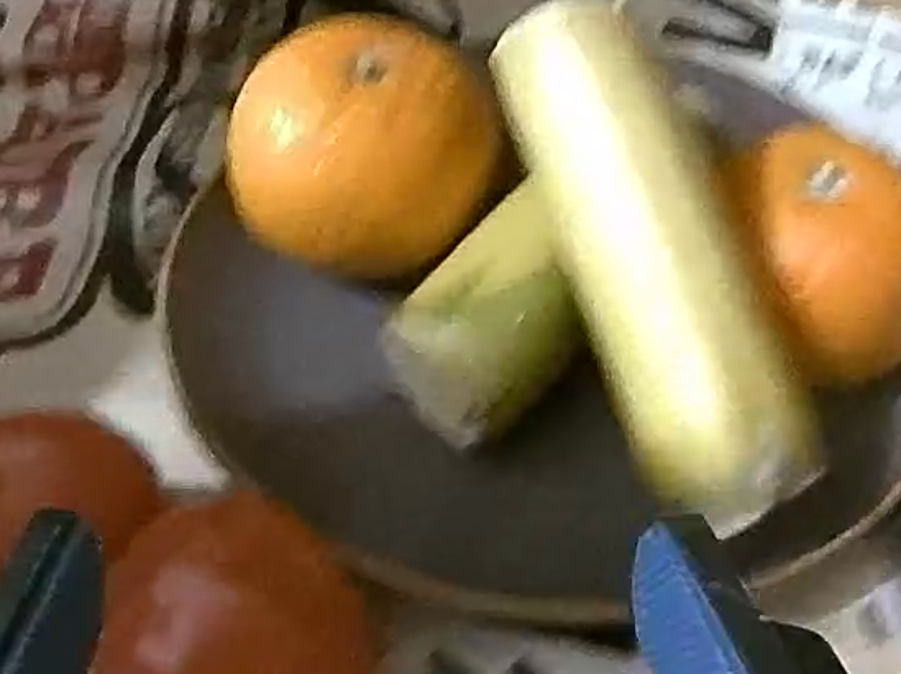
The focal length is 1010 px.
Moving the dark round plate at (524, 527) horizontally to reach the larger orange at (360, 127): right or left? Format: JSON
=> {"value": "left"}
Given a maximum jaw aperture of 3.9cm, is the larger orange at (360, 127) too wide to be grasped between the jaws? Format: JSON
=> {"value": true}
To get to the larger orange at (360, 127), what vertical direction in the photo does the dark round plate at (524, 527) need to move in? Format: JSON
=> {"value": "up"}
